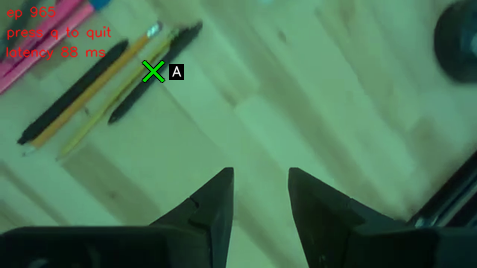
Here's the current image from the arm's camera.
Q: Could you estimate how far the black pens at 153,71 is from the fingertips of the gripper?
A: 19.6 centimetres
